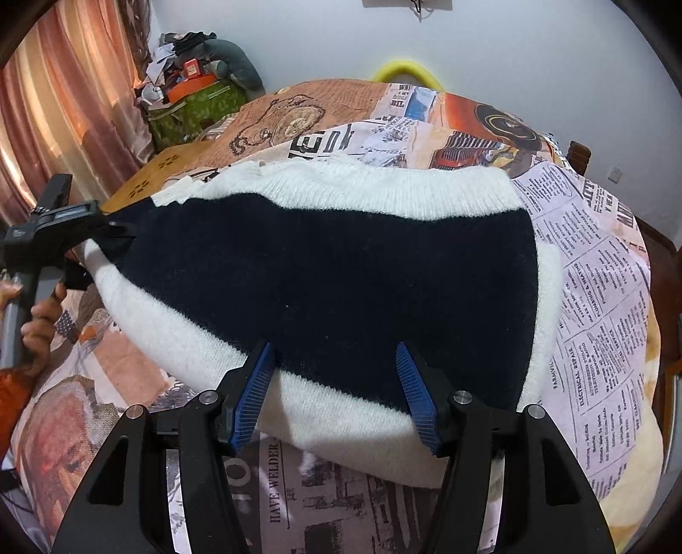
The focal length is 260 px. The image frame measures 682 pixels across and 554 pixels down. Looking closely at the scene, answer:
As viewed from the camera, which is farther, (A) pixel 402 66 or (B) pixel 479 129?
(A) pixel 402 66

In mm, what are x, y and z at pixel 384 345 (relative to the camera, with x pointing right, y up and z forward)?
(22, -27, 110)

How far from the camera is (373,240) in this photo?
13.1 cm

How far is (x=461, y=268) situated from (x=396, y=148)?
8.37 inches

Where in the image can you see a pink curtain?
(63,106)

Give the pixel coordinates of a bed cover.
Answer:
(597, 298)

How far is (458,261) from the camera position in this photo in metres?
0.11

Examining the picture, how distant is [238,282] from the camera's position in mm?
139

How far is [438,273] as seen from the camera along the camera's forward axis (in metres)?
0.11

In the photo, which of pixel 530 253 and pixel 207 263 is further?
pixel 207 263

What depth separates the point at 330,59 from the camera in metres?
1.01

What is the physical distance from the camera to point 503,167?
186 millimetres

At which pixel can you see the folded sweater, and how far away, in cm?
[323,273], 13.0 cm

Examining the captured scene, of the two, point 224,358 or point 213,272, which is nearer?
point 224,358

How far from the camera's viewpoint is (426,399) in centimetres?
7.4

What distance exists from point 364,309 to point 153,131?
195.2cm

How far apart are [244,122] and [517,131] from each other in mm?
631

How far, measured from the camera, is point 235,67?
3.491ft

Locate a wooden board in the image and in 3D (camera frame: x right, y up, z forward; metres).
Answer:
(148, 183), at (-0.527, 0.285, 0.583)

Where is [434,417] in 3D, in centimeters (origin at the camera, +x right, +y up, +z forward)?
(3.0, -3.9, 6.6)

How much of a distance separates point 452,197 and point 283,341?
0.12 meters
